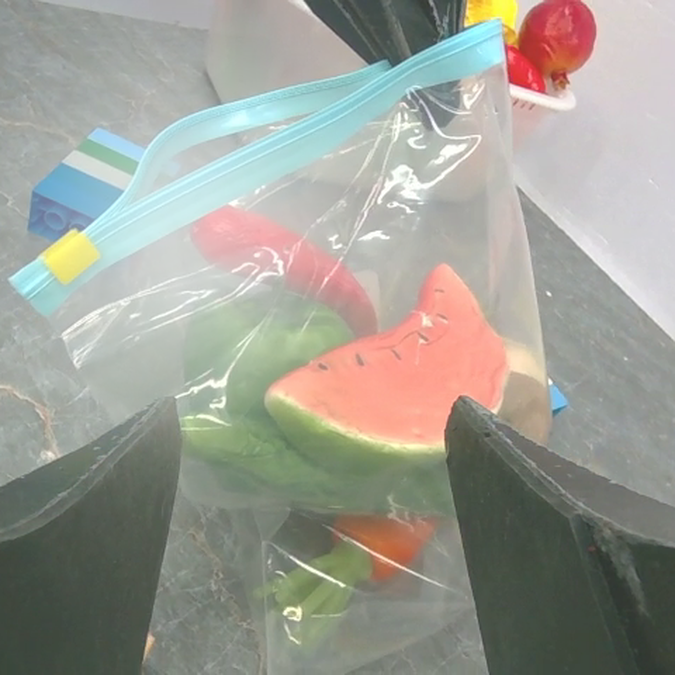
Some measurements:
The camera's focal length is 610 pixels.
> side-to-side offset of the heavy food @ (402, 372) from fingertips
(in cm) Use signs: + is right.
+3.5
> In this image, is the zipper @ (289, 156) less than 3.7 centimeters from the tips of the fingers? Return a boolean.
False
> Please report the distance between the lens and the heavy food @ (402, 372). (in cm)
24.4
